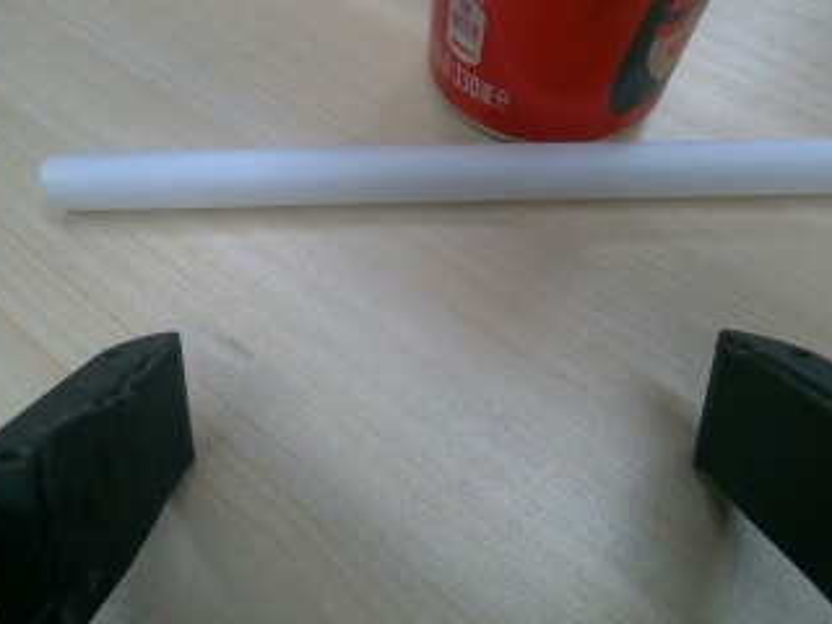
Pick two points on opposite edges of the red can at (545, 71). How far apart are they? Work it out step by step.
Real size ≈ 5.2 cm
Opposite edges: (432, 71), (672, 71)
Size in pixels = 672 - 432 = 240 px
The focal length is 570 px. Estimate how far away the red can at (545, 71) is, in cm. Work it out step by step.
Depth = focal length · real size / size in pixels = 570 · 5.2 / 240 = 12.3 cm
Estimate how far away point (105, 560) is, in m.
0.066
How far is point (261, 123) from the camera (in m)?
0.138
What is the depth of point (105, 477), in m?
0.065
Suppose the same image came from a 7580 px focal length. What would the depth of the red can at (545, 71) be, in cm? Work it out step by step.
Depth = focal length · real size / size in pixels = 7580 · 5.2 / 240 = 164.2 cm
